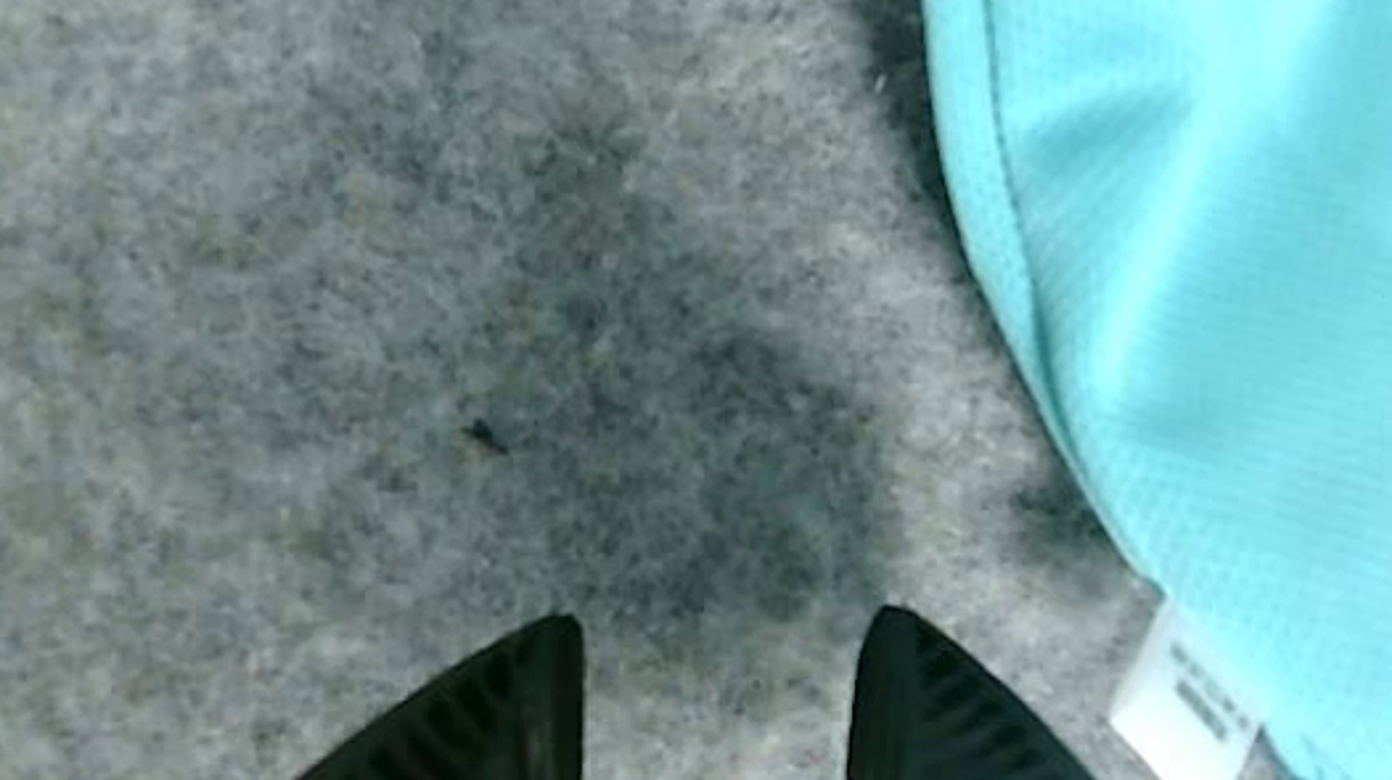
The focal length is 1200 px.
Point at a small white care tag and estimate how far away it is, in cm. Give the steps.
Location: (1178, 707)
Endpoints: (1135, 659), (1237, 774)
Span in pixels = √((1237 - 1135)² + (774 - 659)²) = 154 px
True span ≈ 1.7 cm
Depth = focal length · true span / span in pixels = 1200 · 1.7 / 154 = 13.2 cm
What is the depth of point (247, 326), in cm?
13.2
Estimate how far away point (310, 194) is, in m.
0.13
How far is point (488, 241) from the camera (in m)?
0.13
